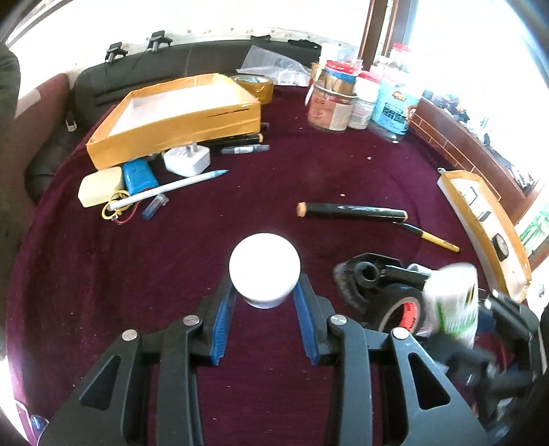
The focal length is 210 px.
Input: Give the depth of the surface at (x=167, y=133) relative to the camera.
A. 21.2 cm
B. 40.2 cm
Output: A
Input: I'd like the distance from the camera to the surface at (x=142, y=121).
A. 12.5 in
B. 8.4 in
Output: A
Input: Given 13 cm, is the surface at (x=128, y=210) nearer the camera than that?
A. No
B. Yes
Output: A
